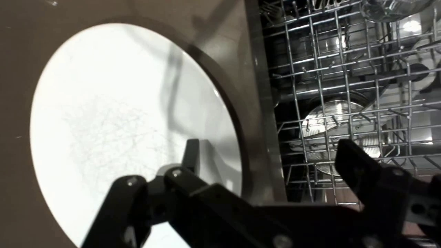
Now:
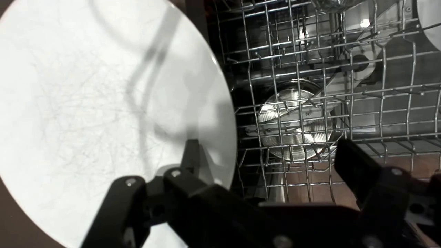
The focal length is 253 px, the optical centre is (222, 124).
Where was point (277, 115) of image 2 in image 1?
[324, 129]
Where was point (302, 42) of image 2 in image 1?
[351, 53]
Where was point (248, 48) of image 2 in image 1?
[292, 62]
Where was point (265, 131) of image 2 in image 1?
[310, 146]
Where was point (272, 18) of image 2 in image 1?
[317, 31]
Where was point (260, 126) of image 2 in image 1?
[306, 141]
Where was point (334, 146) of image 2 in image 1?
[391, 162]
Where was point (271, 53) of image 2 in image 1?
[317, 66]
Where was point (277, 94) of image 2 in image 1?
[324, 108]
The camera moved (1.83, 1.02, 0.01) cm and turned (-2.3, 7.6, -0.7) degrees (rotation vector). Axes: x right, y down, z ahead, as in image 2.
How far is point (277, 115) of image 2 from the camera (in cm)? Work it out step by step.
In image 1: (324, 129)
Lens distortion: small
With the camera's turn undone = (324, 129) rotated by (2.3, -7.6, 0.7) degrees = (287, 120)
Disparity in x = 287 - 277 = 10 px
Pixels from centre = 287 - 222 = 65 px
Depth = (focal length * move right - pixels from centre * move ahead) / disparity = (253 * 1.83 - 65 * 0.01) / 10 = (462.99 - 0.65) / 10 = 462.34 / 10 = 46.2 cm
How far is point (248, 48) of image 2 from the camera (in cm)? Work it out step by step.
In image 1: (292, 62)
Lens distortion: small
With the camera's turn undone = (292, 62) rotated by (2.3, -7.6, 0.7) degrees = (258, 54)
Disparity in x = 258 - 248 = 10 px
Pixels from centre = 258 - 222 = 36 px
Depth = (focal length * move right - pixels from centre * move ahead) / disparity = (253 * 1.83 - 36 * 0.01) / 10 = (462.99 - 0.36) / 10 = 462.63 / 10 = 46.3 cm
